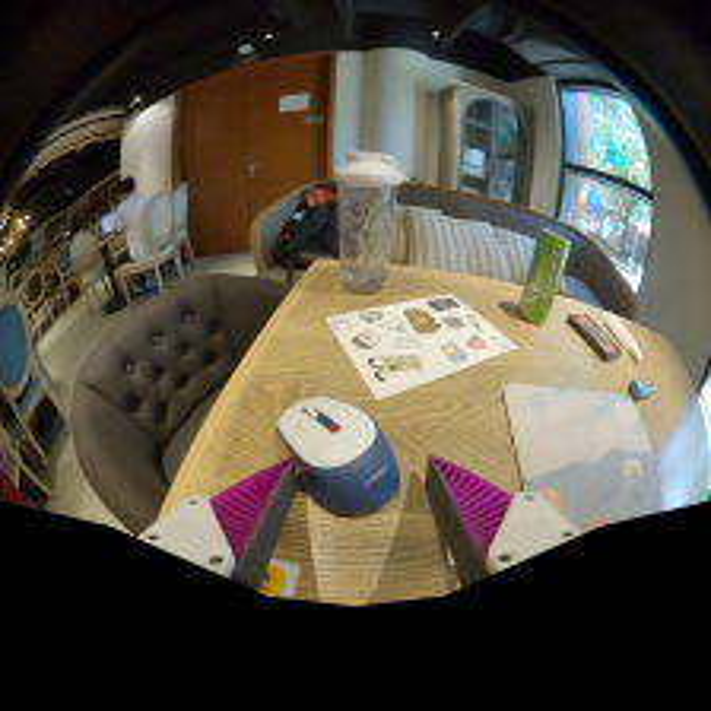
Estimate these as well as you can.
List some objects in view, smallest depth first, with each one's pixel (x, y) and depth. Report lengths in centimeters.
- blue and white mouse: [347, 461], 15.4 cm
- green can: [550, 255], 31.5 cm
- clear plastic cup: [366, 185], 31.8 cm
- white sticker sheet: [407, 344], 33.4 cm
- brown leather armchair: [147, 392], 46.7 cm
- striped cushion: [436, 242], 107.2 cm
- black backpack: [309, 233], 110.5 cm
- white wooden chair: [157, 214], 169.4 cm
- white wooden chair: [179, 198], 211.6 cm

